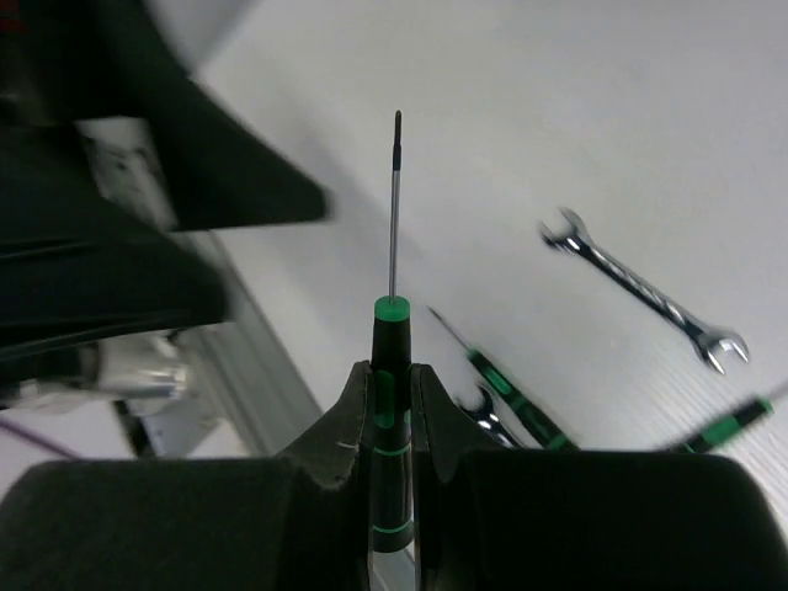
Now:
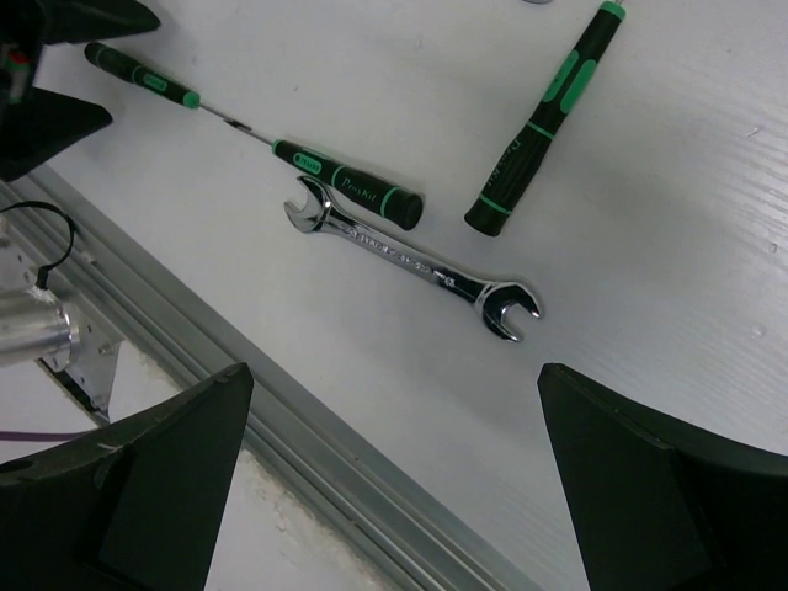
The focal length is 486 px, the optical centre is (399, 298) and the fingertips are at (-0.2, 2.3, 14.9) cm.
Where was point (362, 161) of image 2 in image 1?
[541, 403]
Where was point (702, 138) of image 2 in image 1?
out of view
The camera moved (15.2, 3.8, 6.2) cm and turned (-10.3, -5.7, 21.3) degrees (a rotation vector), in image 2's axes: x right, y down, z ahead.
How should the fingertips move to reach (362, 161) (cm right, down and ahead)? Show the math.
In image 1: (541, 403)
Lens distortion: small
With the camera's turn undone = (541, 403) rotated by (10.3, 5.7, -21.3) degrees = (605, 249)
Shift in x = 605 - 362 = 243 px
Pixels from centre = 605 - 399 = 206 px
Depth = (focal length × move right - pixels from centre × move ahead) / shift = (486 × 15.2 - 206 × 6.2) / 243 = (7387.2 - 1277.2) / 243 = 6110 / 243 = 25.1 cm
Right of the camera = (x - centre x) × depth / focal length = (362 - 399) × 25.1 / 486 = -1.9 cm
Down from the camera = (y - centre y) × depth / focal length = (161 - 298) × 25.1 / 486 = -7.1 cm
From the fingertips = (right, down, depth) - fingertips = (-1.9, -7.1, 25.1) - (-0.2, 2.3, 14.9) = (-1.7, -9.4, 10.2) cm
Between the fingers? no
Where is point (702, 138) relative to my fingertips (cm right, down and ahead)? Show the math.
In image 1: out of view, so can't triangulate
Estimated depth ≈ 17.6 cm
Right of the camera ≈ 11.1 cm
Down from the camera ≈ -5.9 cm
From the fingertips = (right, down, depth) - fingertips = (11.1, -5.9, 17.6) - (-0.2, 2.3, 14.9) = (11.3, -8.2, 2.7) cm
Between the fingers? no
